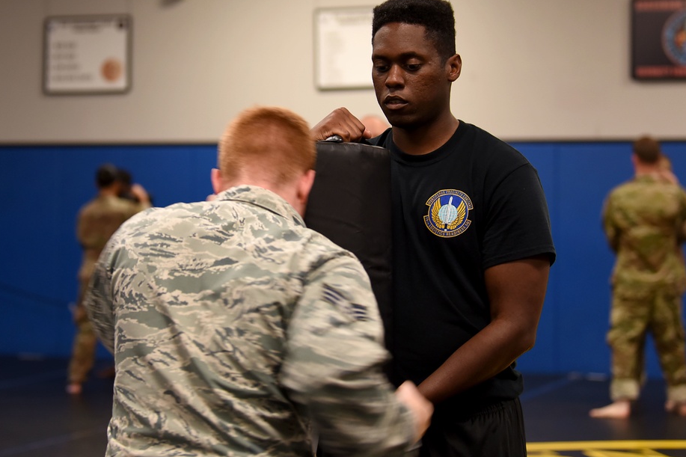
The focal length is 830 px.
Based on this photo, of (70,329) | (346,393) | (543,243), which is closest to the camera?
(346,393)

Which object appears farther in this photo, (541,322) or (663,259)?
(541,322)

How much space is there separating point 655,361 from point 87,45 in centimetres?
687

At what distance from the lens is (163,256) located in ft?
4.76

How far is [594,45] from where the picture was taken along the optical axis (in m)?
8.44

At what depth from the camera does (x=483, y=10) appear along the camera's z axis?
337 inches

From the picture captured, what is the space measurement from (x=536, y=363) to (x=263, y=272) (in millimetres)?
7464

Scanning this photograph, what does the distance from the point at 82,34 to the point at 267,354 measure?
28.2 feet

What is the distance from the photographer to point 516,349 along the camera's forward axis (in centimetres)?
184

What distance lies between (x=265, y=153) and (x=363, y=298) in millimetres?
352

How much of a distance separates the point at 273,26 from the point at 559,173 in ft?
11.1

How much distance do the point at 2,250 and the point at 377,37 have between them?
8361 millimetres

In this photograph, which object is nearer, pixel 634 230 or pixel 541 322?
pixel 634 230

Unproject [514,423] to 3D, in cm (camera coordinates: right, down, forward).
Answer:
(41, 47, 201)

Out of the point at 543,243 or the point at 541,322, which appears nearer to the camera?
the point at 543,243

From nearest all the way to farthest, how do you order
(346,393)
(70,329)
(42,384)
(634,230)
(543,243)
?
1. (346,393)
2. (543,243)
3. (634,230)
4. (42,384)
5. (70,329)

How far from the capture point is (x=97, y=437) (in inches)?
214

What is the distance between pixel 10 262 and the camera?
367 inches

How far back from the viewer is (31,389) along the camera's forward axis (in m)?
7.25

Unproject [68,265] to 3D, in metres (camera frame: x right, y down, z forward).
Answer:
(-3.06, 0.42, 9.21)

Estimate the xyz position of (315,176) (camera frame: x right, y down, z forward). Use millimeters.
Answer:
(-61, -116, 1840)

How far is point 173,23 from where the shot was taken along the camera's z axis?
29.7 feet

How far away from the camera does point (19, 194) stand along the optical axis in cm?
931
